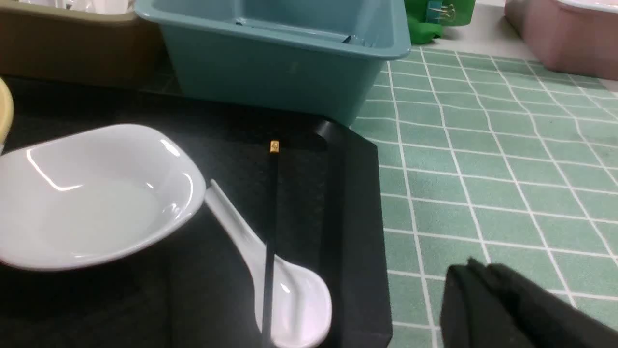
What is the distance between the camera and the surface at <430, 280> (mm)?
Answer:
Around 287 millimeters.
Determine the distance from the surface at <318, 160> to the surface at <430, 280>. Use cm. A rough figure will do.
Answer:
Around 14 centimeters.
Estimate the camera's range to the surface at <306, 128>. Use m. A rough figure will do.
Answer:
Around 0.41 meters.
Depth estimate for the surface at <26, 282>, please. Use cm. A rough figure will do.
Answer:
Around 26 centimeters.
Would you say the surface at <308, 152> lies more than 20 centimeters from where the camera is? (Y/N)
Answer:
Y.
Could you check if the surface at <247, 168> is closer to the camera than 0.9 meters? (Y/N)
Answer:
Y.
